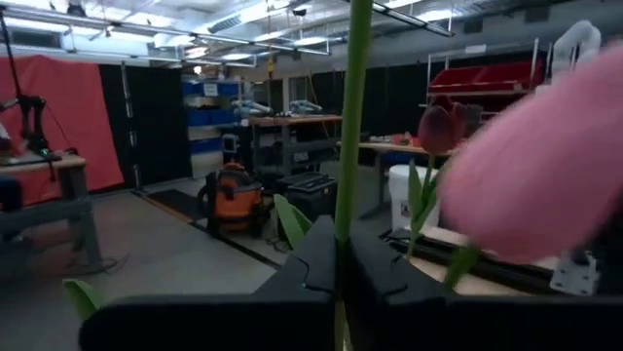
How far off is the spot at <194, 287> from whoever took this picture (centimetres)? Estimated at 203 centimetres.
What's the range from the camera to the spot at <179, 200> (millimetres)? Around 3857 millimetres.
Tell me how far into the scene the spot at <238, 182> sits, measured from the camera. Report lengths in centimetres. The camera is 285 centimetres from the spot at <238, 182>.
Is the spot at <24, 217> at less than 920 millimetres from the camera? No.
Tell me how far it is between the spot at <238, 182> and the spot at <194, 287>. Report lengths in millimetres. They're about 1064 millimetres apart.
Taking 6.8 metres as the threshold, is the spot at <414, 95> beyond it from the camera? No.
